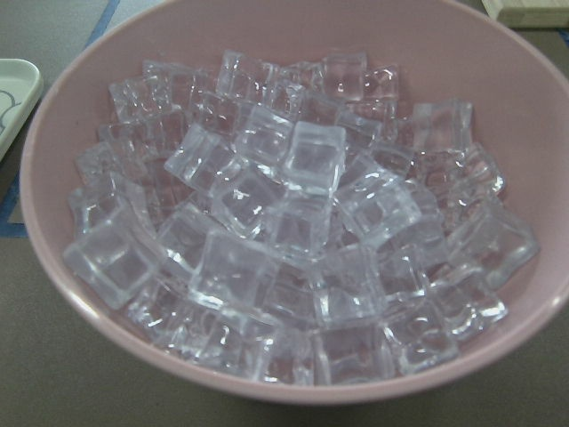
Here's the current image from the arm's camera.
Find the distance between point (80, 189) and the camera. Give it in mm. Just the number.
151
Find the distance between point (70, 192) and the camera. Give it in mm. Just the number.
150
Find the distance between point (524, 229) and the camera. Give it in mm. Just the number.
150
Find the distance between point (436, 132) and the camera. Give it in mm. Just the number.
202
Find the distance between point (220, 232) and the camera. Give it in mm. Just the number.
141
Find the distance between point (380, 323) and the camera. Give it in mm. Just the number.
135
